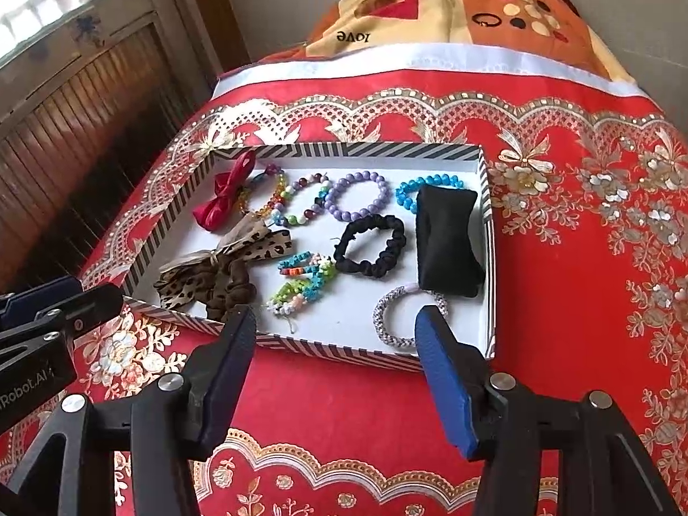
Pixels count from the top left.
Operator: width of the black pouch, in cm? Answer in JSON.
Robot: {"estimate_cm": 4.4}
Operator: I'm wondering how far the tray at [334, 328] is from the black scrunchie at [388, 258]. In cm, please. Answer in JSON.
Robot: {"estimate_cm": 7.3}
